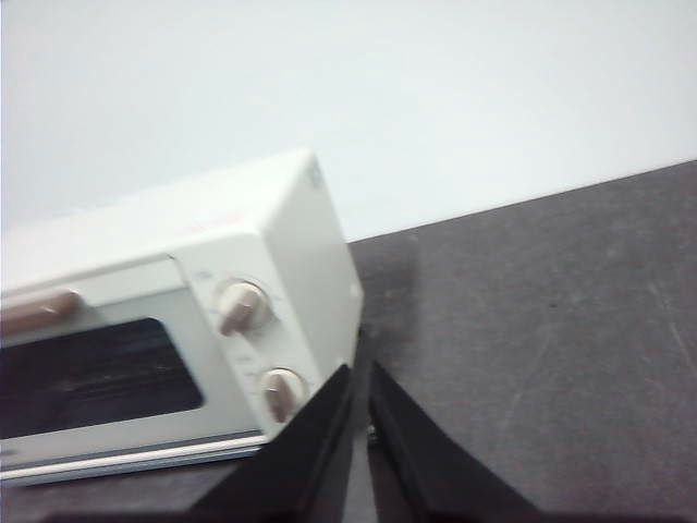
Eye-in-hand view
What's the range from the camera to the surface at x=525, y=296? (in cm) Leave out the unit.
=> 51.9
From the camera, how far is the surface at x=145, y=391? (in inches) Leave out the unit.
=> 15.3
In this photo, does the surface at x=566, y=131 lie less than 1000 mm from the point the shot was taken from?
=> Yes
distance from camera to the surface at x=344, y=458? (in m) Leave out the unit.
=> 0.103
